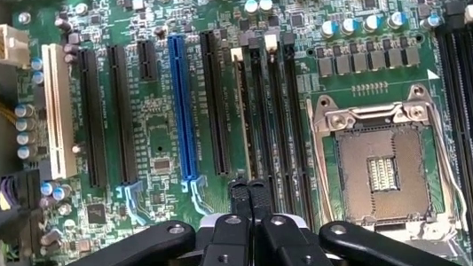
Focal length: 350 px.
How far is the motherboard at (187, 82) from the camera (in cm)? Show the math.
Real size: about 27.5 cm
Edge pixels: (18, 82), (444, 83)
Size in pixels = sqrt((444 - 18)^2 + (83 - 82)^2) = 426 px
Distance from the camera = focal length * real size / size in pixels = 350 * 27.5 / 426 = 22.6 cm
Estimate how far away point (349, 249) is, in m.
0.095
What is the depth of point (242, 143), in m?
0.219
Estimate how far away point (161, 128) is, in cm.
22.6
